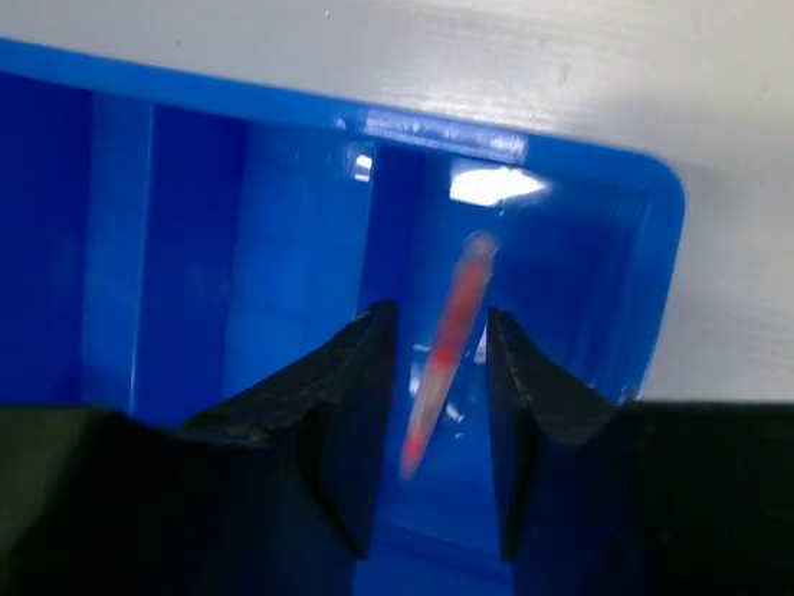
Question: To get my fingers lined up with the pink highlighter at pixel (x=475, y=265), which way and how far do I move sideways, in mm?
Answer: right 12

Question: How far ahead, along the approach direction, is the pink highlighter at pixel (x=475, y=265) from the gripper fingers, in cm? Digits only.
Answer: 6.7

